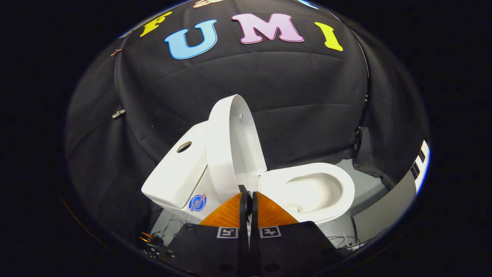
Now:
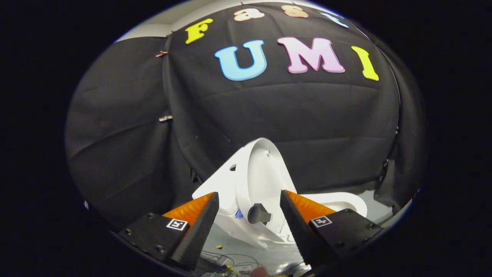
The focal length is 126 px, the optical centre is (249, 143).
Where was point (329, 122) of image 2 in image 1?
[289, 90]
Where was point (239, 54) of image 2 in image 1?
[189, 34]
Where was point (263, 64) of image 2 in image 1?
[214, 39]
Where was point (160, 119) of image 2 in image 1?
[113, 116]
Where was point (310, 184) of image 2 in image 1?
[280, 157]
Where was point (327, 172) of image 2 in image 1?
[296, 143]
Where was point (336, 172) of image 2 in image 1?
[306, 142]
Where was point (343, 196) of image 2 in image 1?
[320, 167]
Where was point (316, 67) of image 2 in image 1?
[271, 37]
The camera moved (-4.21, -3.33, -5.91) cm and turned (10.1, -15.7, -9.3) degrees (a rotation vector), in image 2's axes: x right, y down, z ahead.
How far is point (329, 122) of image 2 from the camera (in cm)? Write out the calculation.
Same point in image 1: (289, 90)
Lens distortion: too large to triangulate
Depth by eye ≈ 61.7 cm
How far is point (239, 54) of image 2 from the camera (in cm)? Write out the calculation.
Same point in image 1: (189, 34)
Lens distortion: too large to triangulate
Depth by eye ≈ 58.3 cm
